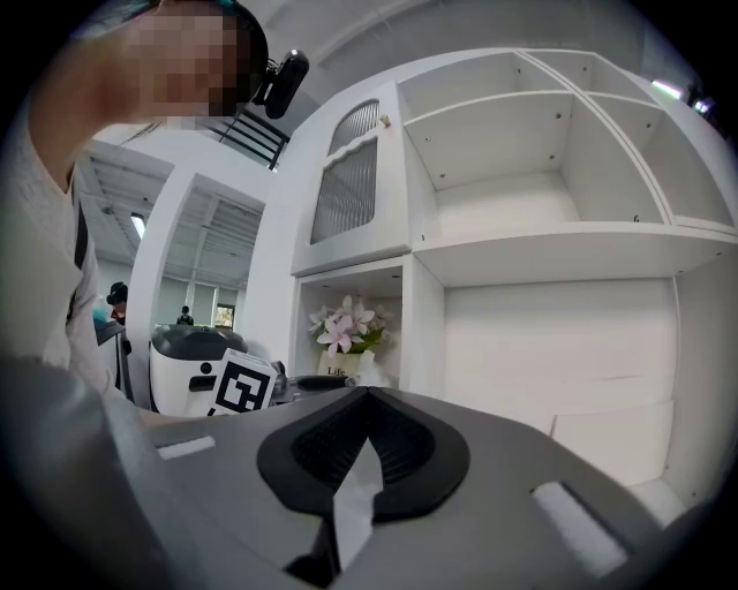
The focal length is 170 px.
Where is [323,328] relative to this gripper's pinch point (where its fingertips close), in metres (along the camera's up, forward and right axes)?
(-0.013, 0.249, -0.090)

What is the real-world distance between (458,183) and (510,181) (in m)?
0.151

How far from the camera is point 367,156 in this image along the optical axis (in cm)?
31.8

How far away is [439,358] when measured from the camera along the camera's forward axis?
0.356 metres

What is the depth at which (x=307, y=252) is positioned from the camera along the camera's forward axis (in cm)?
36.8

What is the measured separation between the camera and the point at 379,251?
0.842 ft

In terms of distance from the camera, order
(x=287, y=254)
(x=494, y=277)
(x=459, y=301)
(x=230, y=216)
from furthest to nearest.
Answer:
(x=230, y=216), (x=287, y=254), (x=459, y=301), (x=494, y=277)

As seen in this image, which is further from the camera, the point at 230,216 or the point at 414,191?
the point at 230,216

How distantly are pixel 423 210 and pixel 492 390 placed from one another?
1.392 feet

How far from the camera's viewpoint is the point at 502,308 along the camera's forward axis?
346mm

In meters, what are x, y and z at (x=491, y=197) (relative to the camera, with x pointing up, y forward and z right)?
(0.276, 0.383, 0.336)

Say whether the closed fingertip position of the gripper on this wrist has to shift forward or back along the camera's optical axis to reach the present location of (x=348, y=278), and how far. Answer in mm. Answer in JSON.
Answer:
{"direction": "forward", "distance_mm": 222}

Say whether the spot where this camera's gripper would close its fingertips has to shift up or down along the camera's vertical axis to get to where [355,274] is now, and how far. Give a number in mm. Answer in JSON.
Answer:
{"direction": "up", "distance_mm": 93}

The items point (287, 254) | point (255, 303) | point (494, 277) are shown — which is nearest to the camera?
point (494, 277)

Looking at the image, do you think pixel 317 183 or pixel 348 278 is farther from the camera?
pixel 317 183

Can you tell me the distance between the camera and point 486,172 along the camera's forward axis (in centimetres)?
37.2

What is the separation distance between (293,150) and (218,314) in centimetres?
498.2

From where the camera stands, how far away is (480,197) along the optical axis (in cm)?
40.2

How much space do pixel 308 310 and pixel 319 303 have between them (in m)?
0.035

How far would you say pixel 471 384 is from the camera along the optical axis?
1.170 feet

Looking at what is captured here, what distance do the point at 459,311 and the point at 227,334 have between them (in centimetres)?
102.2

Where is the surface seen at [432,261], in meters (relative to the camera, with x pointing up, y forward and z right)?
(0.059, 0.266, 0.101)

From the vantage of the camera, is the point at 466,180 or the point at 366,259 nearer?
the point at 366,259

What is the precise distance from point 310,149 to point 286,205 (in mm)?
548

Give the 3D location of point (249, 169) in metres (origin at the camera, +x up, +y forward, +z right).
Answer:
(1.306, 1.333, -1.223)

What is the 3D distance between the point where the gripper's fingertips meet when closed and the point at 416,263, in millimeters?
196

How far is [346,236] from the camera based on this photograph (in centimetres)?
30.1
